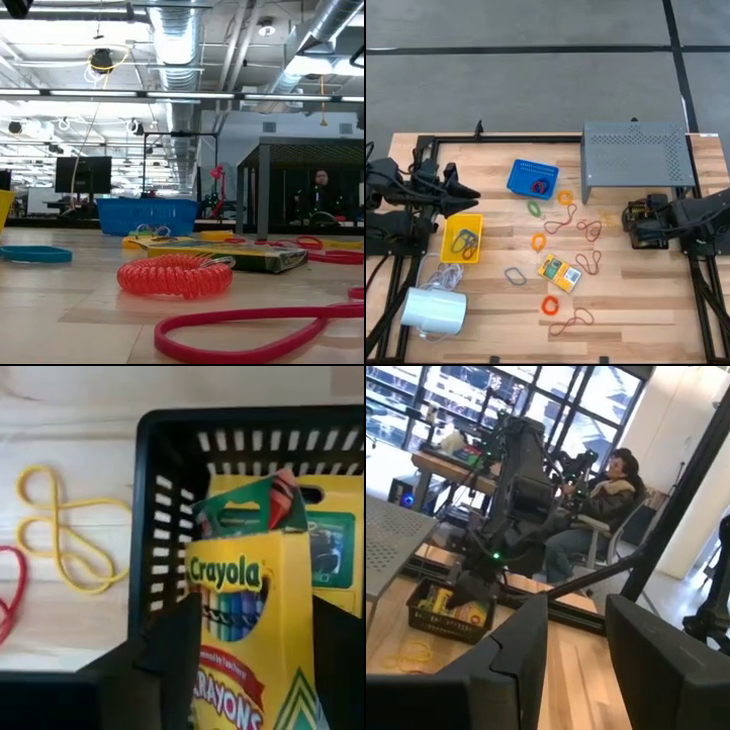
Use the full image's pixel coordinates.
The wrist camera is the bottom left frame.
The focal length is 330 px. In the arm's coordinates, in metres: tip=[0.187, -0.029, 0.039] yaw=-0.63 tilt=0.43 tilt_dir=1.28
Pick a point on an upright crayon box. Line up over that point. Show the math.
Upright crayon box: pixel (249, 630)
Where the gripper would land: (251, 603)
Error right in the image ≈ -0.001 m
Error up in the image ≈ -0.009 m
Image right, in the arm's axes = (cos(yaw), sin(yaw)) = (cos(-0.63), sin(-0.63)) = (0.808, -0.589)
Image up, in the arm's axes = (-sin(yaw), cos(yaw)) = (0.589, 0.808)
Move = error right * image right + error up * image up = -0.001 * (0.808, -0.589) + (-0.009) * (0.589, 0.808) = (-0.006, -0.007) m
Goal = tip + move = (0.187, -0.029) + (-0.006, -0.007) = (0.181, -0.036) m
Distance to move = sqrt((-0.006)^2 + (-0.007)^2) = 0.009 m
Lined up already (within 0.02 m)? 0.009 < 0.02, so yes
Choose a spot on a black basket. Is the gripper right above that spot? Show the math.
Black basket: pixel (153, 539)
Where the gripper would land: (251, 603)
Error right in the image ≈ -0.037 m
Error up in the image ≈ 0.022 m
Image right, in the arm's axes = (cos(yaw), sin(yaw)) = (cos(-0.63), sin(-0.63)) = (0.808, -0.589)
Image up, in the arm's axes = (-sin(yaw), cos(yaw)) = (0.589, 0.808)
Move = error right * image right + error up * image up = -0.037 * (0.808, -0.589) + 0.022 * (0.589, 0.808) = (-0.017, 0.040) m
Goal = tip + move = (0.187, -0.029) + (-0.017, 0.040) = (0.170, 0.011) m
Distance to move = sqrt((-0.017)^2 + 0.040^2) = 0.043 m
Lined up (within 0.02 m)? 0.043 >= 0.02, so no
